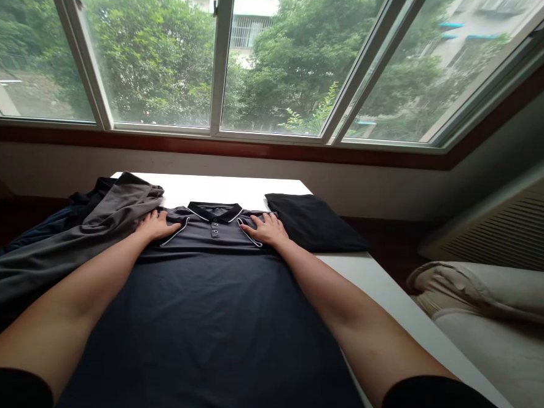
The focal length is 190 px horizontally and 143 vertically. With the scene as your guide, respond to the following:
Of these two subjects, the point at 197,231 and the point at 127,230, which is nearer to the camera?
the point at 127,230

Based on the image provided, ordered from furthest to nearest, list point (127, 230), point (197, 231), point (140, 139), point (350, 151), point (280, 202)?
point (350, 151), point (140, 139), point (280, 202), point (197, 231), point (127, 230)

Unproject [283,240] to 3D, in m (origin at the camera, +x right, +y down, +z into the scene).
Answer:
(0.023, 0.123, 0.517)

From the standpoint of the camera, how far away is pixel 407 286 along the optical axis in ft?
4.694

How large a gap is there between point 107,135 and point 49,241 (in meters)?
1.436

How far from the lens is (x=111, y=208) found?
0.484 metres

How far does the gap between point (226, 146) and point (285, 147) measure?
47.7 centimetres

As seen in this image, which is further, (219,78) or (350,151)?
(350,151)

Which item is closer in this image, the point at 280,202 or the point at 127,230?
the point at 127,230

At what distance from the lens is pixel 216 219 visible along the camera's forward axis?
593 millimetres

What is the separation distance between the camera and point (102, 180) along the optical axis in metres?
0.542

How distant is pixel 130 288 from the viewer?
1.116 feet

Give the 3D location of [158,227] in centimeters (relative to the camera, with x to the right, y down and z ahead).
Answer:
(-30.1, 8.7, 45.4)

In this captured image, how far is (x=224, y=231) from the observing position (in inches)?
22.02

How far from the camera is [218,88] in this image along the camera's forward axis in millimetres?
950

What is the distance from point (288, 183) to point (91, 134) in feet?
5.233

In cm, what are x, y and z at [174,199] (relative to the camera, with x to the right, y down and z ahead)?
(-38.4, -2.3, 68.8)

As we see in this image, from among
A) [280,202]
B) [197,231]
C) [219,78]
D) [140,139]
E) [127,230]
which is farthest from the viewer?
[140,139]

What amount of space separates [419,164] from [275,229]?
1884 millimetres

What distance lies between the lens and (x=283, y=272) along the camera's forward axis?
1.578 feet

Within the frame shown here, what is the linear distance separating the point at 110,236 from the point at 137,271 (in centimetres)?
13.8

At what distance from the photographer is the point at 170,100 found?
4.502m

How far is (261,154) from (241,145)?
25.9 cm
